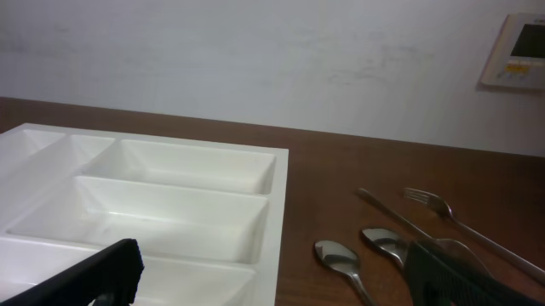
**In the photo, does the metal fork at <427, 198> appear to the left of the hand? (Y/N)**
N

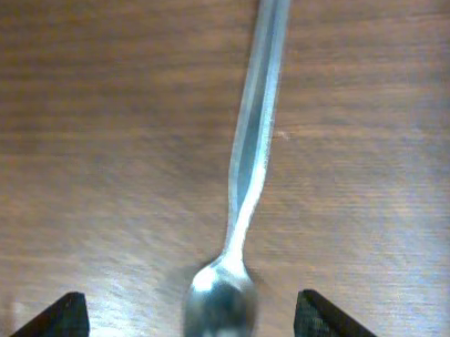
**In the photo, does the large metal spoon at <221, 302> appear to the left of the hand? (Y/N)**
N

